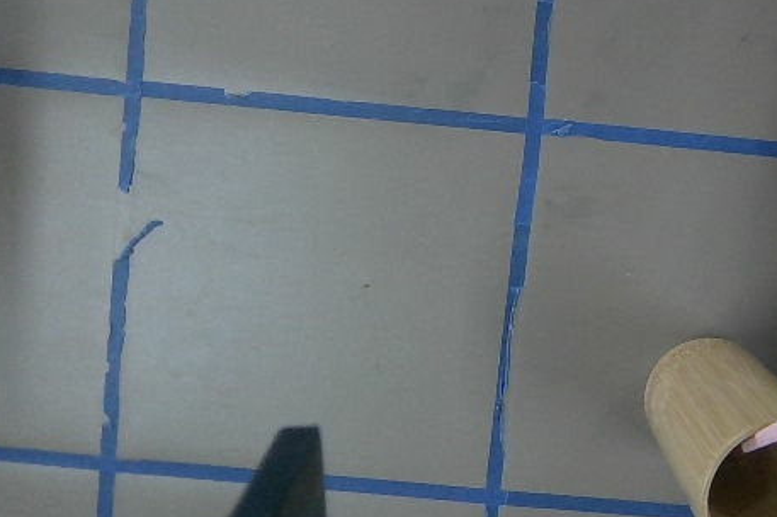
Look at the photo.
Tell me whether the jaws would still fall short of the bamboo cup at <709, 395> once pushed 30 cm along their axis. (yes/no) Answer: No.
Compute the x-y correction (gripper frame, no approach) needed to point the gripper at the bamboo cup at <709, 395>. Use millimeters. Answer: The gripper should go 100 mm right and 101 mm down.
